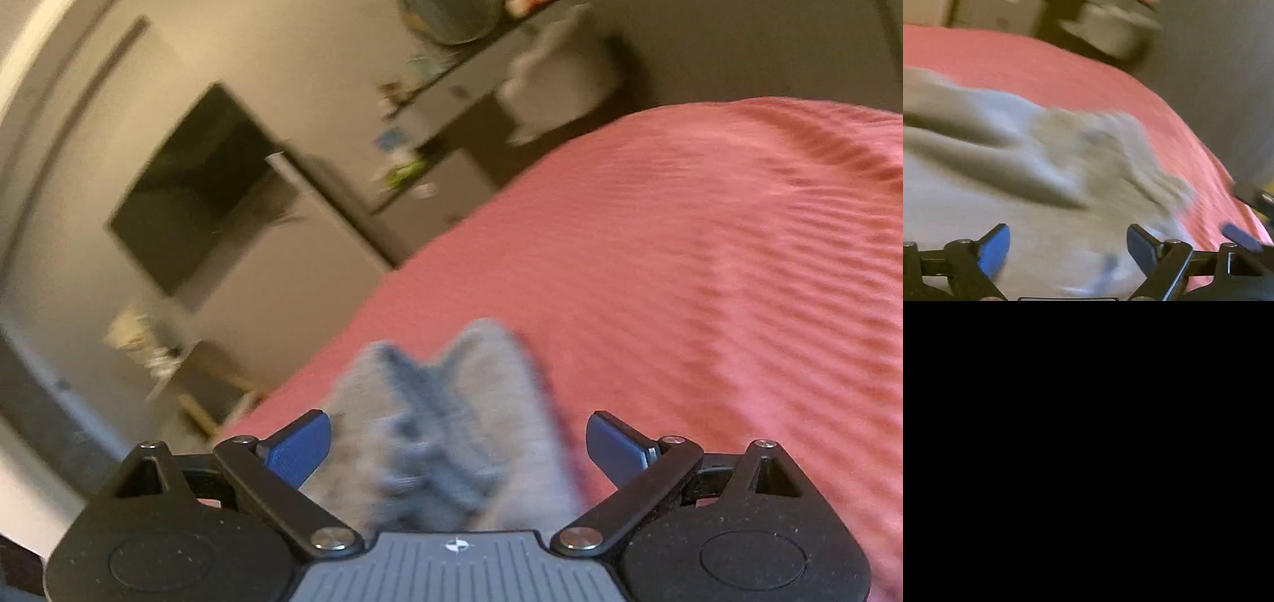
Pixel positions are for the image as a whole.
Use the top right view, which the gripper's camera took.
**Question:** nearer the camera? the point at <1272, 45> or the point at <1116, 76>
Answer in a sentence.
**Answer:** Comparing the point at <1272, 45> and the point at <1116, 76>, the smaller distance from the camera belongs to the point at <1116, 76>.

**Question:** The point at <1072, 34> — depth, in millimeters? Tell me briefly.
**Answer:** The depth of the point at <1072, 34> is 1552 millimetres.

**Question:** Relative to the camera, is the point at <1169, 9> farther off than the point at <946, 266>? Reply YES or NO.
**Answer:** YES

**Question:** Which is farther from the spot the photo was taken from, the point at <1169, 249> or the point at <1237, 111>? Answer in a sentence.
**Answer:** Comparing the point at <1237, 111> and the point at <1169, 249>, the more distant object is the point at <1237, 111>.

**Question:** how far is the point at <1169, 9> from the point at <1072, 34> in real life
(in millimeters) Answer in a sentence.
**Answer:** The estimated distance from the point at <1169, 9> to the point at <1072, 34> is 754 millimetres.

